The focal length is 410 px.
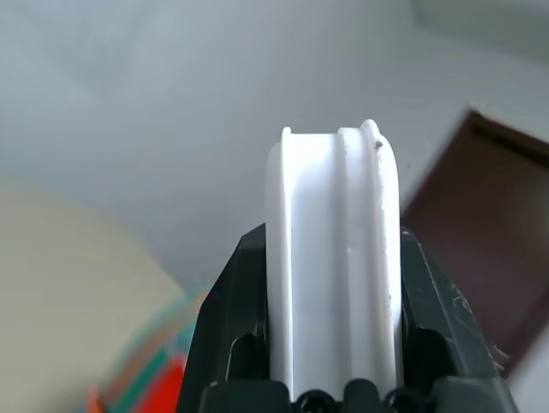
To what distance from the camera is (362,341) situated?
0.08 metres

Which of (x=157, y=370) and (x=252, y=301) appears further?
(x=157, y=370)

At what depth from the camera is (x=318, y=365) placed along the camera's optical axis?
8.3 centimetres

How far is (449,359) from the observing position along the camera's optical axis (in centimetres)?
7.0

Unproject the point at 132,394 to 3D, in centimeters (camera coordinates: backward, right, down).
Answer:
(-35.8, -12.5, 16.6)

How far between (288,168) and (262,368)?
0.04 metres

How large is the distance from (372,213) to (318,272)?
1.7 centimetres

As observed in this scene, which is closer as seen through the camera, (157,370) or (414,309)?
(414,309)

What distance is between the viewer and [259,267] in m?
0.10

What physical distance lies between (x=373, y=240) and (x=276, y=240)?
0.02m

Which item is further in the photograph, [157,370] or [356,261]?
[157,370]

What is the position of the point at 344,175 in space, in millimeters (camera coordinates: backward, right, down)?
(-89, 16, -7)

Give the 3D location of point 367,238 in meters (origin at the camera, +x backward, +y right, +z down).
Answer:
(-0.085, 0.020, 0.007)

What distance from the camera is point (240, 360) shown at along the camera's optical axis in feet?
0.26

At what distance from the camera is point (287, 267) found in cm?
8.6

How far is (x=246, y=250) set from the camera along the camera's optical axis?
3.94 inches

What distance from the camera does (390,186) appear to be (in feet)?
0.28

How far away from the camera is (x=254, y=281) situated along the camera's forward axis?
0.09 metres

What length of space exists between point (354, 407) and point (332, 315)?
0.079 feet

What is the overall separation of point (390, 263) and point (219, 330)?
3.7 cm
